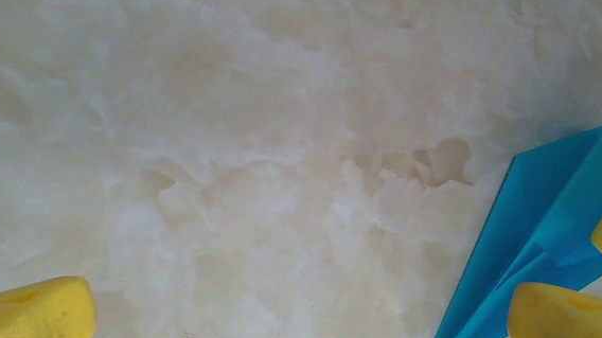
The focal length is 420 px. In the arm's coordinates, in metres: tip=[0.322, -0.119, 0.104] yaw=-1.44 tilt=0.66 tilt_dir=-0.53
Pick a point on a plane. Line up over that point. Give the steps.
Plane: pixel (528, 252)
Going straight down, the gripper lands at: (208, 241)
Error right in the image: about 0.173 m
Error up in the image: about -0.014 m
Image right, in the arm's axes = (cos(yaw), sin(yaw)) = (cos(-1.44), sin(-1.44)) = (0.130, -0.991)
Image up, in the arm's axes = (-sin(yaw), cos(yaw)) = (0.991, 0.130)
Move = error right * image right + error up * image up = 0.173 * (0.130, -0.991) + (-0.014) * (0.991, 0.130) = (0.009, -0.173) m
New position = tip + move = (0.322, -0.119) + (0.009, -0.173) = (0.331, -0.292) m
Distance to move = sqrt(0.009^2 + (-0.173)^2) = 0.173 m
Already lined up (within 0.02 m)? 0.173 >= 0.02, so no
